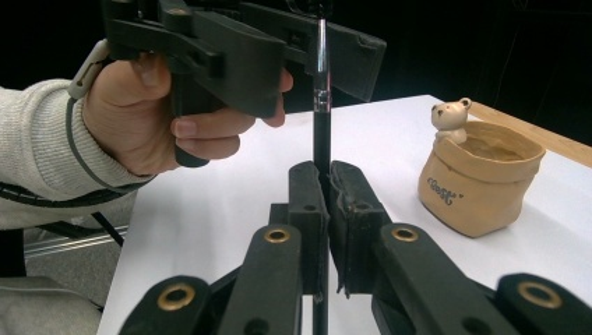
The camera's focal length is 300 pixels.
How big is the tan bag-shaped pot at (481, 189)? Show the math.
Real size ≈ 10.1 cm
Edge pixels: (448, 225), (492, 124)
Size in pixels = √((492 - 448)² + (225 - 124)²) = 110 px
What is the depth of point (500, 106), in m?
1.306
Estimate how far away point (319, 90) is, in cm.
8.9
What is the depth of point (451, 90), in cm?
124.9
